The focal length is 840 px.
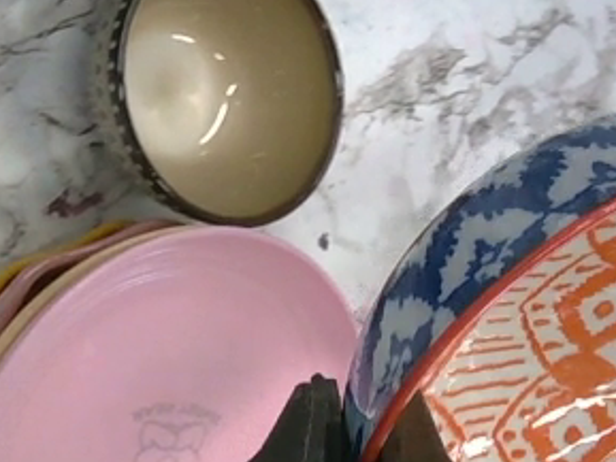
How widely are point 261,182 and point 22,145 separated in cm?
9.7

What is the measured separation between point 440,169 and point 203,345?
9.37 inches

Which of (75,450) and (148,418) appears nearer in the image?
(75,450)

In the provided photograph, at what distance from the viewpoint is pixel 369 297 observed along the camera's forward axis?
489 millimetres

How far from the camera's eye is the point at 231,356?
14.09 inches

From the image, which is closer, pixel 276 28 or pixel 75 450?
pixel 75 450

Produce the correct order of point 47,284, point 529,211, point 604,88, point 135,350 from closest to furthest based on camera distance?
1. point 529,211
2. point 47,284
3. point 135,350
4. point 604,88

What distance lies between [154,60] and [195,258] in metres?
0.096

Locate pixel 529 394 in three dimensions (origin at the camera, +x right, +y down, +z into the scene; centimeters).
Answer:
(4.8, 3.5, 17.4)

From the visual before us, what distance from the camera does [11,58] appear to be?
341 mm

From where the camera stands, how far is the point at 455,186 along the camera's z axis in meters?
0.540

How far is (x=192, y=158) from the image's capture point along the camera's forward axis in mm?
384

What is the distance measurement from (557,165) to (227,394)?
26.9 centimetres

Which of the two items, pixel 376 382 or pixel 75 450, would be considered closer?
pixel 376 382

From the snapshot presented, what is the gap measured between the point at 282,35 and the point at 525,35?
27.2 centimetres

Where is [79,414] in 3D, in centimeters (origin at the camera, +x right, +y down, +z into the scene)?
(-8.2, 6.7, 30.9)

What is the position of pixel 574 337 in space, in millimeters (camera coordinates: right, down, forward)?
(57, 23, 172)

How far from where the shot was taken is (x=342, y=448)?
0.378 feet

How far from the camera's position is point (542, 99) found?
0.608m

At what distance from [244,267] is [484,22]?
296mm

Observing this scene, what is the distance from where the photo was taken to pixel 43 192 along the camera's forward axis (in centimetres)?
35.1

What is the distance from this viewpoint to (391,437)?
108 millimetres

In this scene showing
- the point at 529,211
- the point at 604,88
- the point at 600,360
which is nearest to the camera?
the point at 529,211
